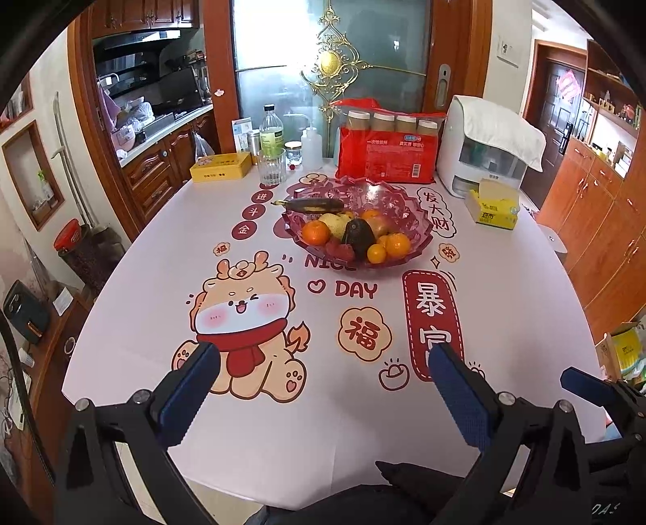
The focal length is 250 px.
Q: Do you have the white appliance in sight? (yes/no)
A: yes
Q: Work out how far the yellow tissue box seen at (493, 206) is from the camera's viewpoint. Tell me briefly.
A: The depth is 0.513 m.
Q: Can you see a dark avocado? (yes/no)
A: yes
